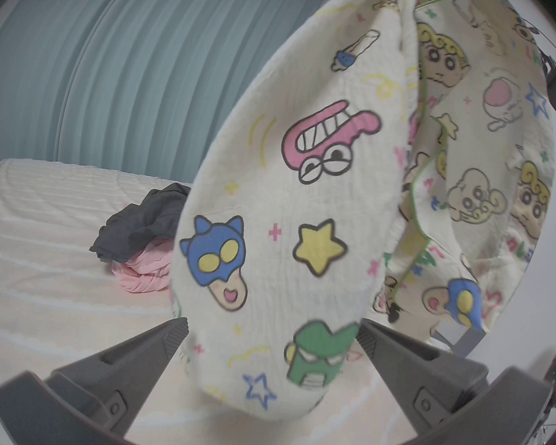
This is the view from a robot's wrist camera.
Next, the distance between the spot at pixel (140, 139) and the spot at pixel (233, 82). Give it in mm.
about 873 millimeters
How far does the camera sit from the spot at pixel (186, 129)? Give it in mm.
about 1170 millimeters
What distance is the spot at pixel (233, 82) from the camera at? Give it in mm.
about 1209 millimeters
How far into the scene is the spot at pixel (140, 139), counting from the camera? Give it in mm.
about 1010 millimeters
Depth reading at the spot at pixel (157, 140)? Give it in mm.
about 1084 millimeters
